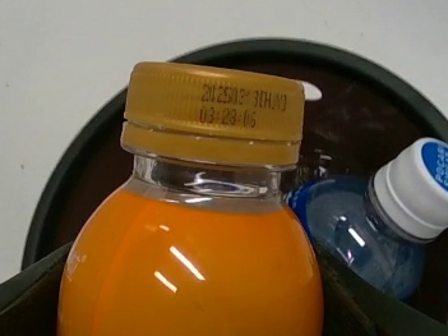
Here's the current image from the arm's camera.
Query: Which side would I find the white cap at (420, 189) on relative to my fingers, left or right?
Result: Right
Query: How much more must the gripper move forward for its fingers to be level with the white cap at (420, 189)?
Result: 2.4 centimetres
